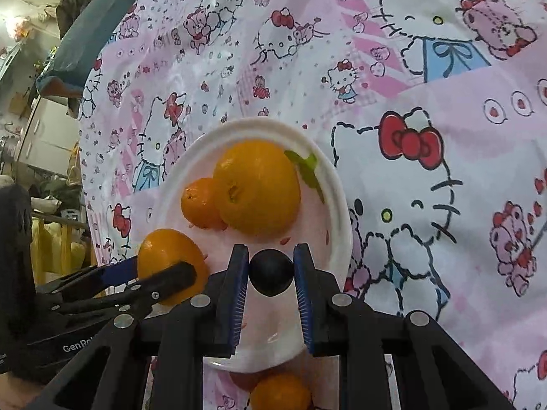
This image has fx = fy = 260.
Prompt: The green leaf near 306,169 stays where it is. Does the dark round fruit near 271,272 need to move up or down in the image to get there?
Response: up

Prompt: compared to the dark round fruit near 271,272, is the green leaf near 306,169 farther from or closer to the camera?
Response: farther

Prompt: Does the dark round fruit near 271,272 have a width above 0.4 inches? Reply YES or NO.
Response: YES

